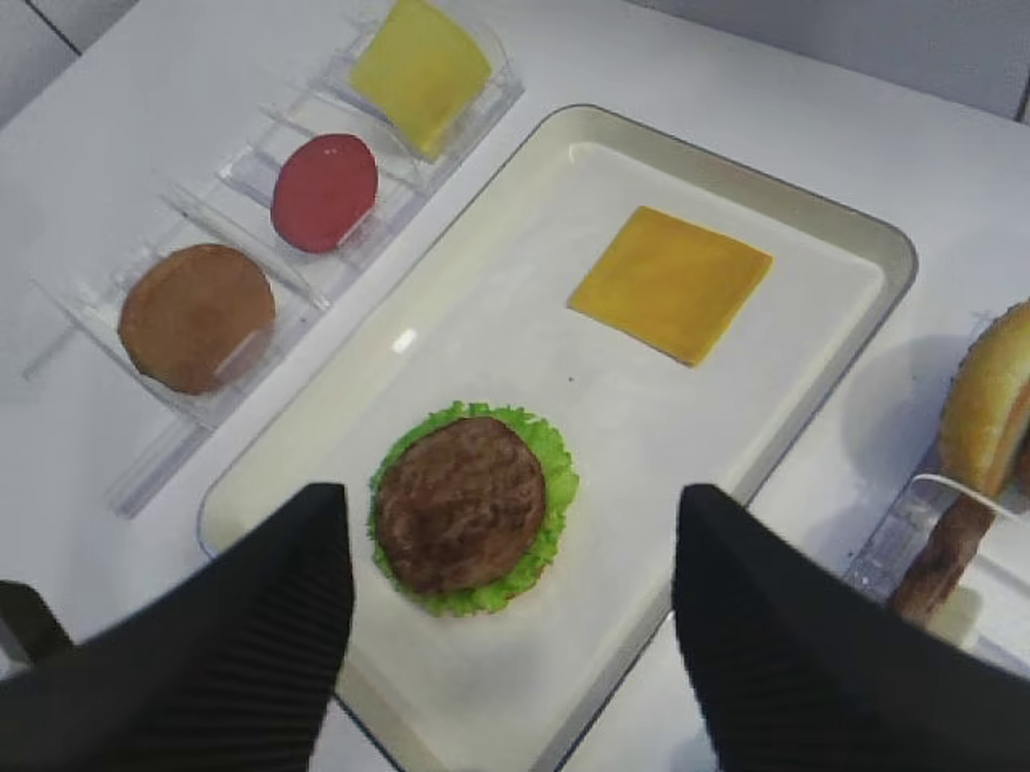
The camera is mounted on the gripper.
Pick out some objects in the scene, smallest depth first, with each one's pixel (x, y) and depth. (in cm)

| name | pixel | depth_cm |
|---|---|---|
| brown bun | [985, 417] | 30.6 |
| brown burger patty | [465, 502] | 39.8 |
| green lettuce leaf | [541, 436] | 42.4 |
| yellow cheese slice | [676, 287] | 46.8 |
| brown burger patty | [203, 316] | 48.2 |
| white tray | [483, 316] | 49.7 |
| red tomato slice | [325, 187] | 51.6 |
| yellow cheese slice | [422, 68] | 53.8 |

